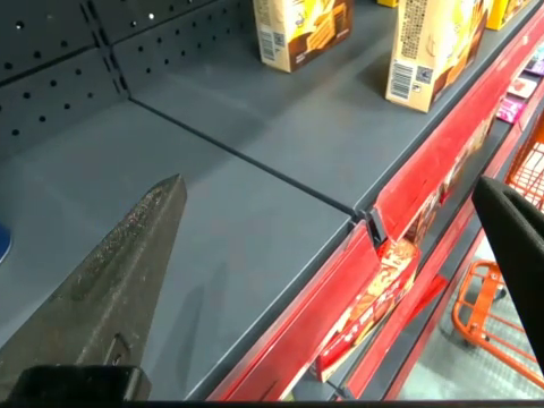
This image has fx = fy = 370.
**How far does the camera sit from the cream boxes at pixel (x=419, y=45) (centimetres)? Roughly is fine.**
Approx. 32 cm.

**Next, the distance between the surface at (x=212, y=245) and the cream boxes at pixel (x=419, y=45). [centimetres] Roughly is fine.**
Approx. 25 cm.

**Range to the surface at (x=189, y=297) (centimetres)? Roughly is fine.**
Approx. 24 cm.

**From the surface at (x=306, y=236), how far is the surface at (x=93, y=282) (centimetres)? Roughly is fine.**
Approx. 19 cm.

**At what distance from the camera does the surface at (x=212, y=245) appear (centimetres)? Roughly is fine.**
Approx. 27 cm.

